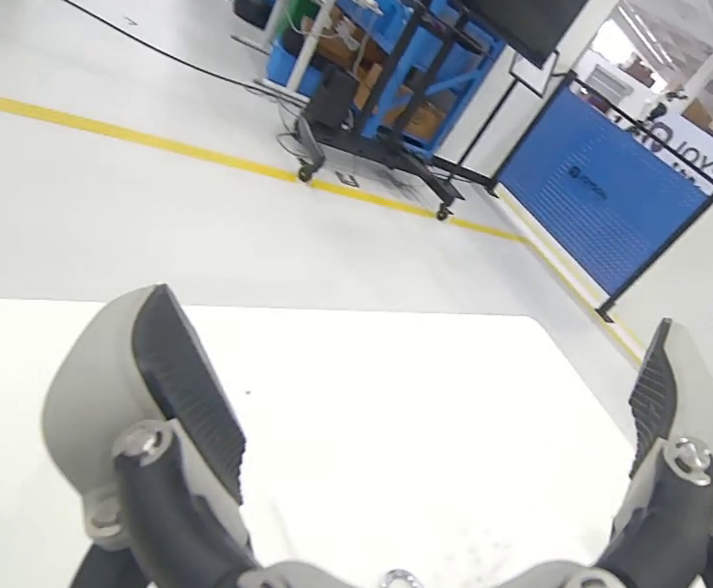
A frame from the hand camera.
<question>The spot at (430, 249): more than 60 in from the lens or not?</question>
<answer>yes</answer>
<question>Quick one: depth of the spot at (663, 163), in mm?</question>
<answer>2704 mm</answer>
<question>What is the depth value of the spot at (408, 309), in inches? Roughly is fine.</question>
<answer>75 in</answer>
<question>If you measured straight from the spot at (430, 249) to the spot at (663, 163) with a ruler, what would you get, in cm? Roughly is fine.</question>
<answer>173 cm</answer>
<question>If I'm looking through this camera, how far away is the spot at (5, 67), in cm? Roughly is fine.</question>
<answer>176 cm</answer>
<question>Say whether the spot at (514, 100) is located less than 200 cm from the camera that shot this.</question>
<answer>no</answer>
